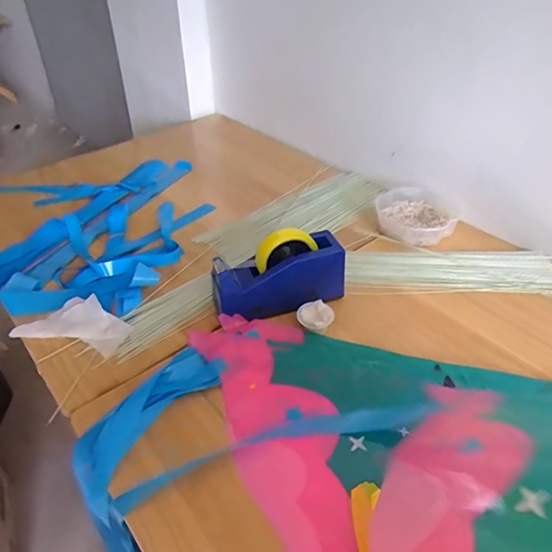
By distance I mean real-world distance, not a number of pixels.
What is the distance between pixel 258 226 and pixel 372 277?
0.906ft

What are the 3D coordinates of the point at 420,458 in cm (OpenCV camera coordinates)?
(13.6, 17.1, 42.7)

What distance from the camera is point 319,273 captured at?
690 millimetres

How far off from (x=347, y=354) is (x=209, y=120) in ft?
3.45

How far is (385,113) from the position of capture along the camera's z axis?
1905 millimetres

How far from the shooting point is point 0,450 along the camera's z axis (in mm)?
1190

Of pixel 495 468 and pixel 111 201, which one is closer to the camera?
pixel 495 468

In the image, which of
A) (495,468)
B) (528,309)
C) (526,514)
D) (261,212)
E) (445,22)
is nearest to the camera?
(526,514)

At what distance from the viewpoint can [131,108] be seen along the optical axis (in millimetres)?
1740

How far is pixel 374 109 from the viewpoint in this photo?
189.8 centimetres

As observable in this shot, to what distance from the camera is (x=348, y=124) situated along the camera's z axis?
75.70 inches

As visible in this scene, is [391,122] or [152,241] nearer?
[152,241]

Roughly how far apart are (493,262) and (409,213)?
19.5 cm

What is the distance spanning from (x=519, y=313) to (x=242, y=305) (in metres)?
0.44

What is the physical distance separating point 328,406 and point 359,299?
222 mm

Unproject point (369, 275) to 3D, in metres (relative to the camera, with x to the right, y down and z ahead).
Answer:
(0.160, 0.000, 0.778)

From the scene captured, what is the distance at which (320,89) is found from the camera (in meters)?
1.78

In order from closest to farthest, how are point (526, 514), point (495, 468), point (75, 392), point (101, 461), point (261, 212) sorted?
point (526, 514) < point (495, 468) < point (101, 461) < point (75, 392) < point (261, 212)

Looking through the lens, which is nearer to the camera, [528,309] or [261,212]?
[528,309]

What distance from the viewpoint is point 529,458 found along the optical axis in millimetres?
349

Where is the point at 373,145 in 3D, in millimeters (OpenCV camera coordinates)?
(422, -567, 1972)

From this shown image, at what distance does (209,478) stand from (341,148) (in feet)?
5.49

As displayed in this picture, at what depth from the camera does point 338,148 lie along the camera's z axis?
6.324ft
